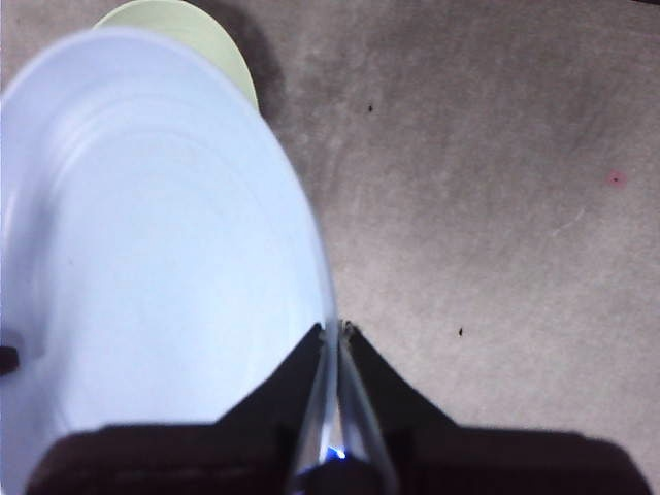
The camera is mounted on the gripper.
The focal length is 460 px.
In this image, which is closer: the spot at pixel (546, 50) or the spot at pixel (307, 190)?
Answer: spot at pixel (546, 50)
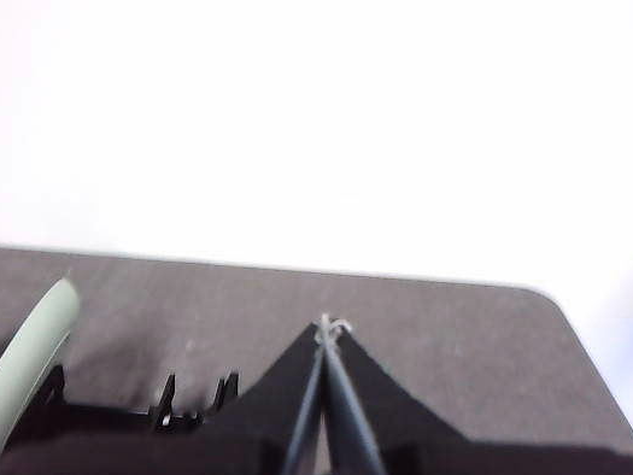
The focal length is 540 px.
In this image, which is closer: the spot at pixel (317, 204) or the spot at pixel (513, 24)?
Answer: spot at pixel (513, 24)
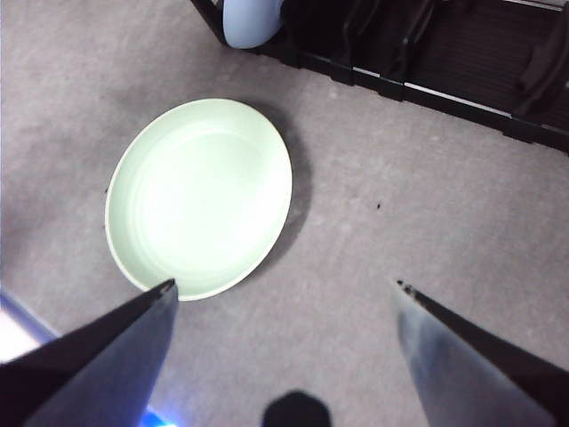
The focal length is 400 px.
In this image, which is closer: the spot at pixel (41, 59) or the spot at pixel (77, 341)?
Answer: spot at pixel (77, 341)
